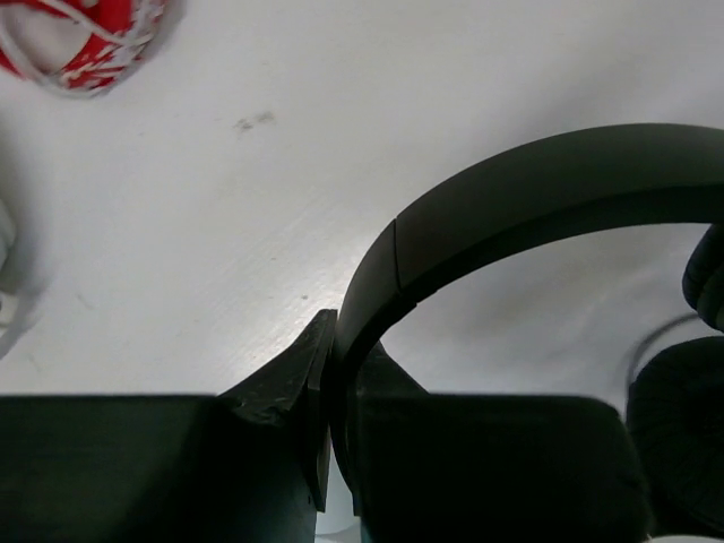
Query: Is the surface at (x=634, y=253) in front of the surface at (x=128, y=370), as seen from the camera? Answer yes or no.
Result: Yes
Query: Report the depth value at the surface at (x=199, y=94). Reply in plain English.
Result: The distance between the lens and the surface at (x=199, y=94) is 0.282 m.
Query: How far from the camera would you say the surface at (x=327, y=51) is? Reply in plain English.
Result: In this image, the depth of the surface at (x=327, y=51) is roughly 0.267 m.
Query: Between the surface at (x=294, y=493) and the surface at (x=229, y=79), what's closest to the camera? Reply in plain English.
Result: Measured from the camera, the closer of the surface at (x=294, y=493) and the surface at (x=229, y=79) is the surface at (x=294, y=493).
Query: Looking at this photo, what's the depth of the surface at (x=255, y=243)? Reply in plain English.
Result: The surface at (x=255, y=243) appears at a camera distance of 0.288 m.
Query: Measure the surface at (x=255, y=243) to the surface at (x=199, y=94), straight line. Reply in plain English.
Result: The segment joining the surface at (x=255, y=243) and the surface at (x=199, y=94) has a length of 0.101 m.
